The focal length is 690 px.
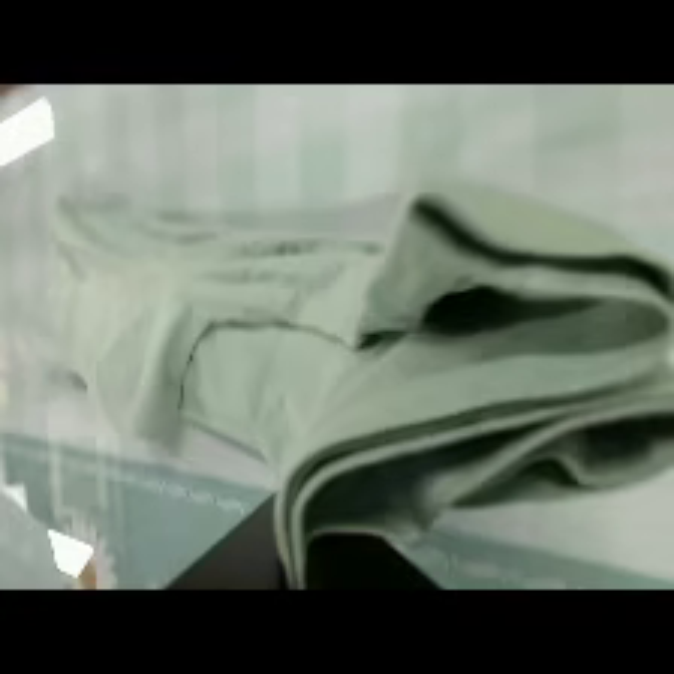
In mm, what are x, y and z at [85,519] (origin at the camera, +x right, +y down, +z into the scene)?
(-207, 145, 689)

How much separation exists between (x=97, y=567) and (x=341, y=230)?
44.3cm

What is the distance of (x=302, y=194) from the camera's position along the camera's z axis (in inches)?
17.22

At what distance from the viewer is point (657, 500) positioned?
0.31m

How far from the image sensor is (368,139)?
1.304ft

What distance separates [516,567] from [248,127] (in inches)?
12.74

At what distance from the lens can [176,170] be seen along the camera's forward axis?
20.81 inches

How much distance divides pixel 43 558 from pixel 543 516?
59.5cm

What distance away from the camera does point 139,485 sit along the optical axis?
0.61 metres

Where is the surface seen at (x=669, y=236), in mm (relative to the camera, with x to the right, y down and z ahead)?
(157, -58, 289)

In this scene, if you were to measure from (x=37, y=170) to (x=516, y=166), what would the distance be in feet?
1.69

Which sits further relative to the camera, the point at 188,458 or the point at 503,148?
the point at 188,458

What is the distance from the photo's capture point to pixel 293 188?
1.453ft

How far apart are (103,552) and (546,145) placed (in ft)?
1.76

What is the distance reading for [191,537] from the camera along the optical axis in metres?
0.56

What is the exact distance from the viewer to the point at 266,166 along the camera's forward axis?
0.46 m

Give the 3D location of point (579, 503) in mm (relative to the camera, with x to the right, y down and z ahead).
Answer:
(138, 63, 334)

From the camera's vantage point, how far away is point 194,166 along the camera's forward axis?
512 mm

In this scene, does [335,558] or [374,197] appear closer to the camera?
[335,558]

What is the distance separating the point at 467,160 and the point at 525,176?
34 millimetres

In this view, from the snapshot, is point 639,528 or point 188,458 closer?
point 639,528

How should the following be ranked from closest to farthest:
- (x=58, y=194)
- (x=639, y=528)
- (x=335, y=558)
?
(x=335, y=558)
(x=639, y=528)
(x=58, y=194)

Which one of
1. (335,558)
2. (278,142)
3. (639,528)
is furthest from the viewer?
(278,142)
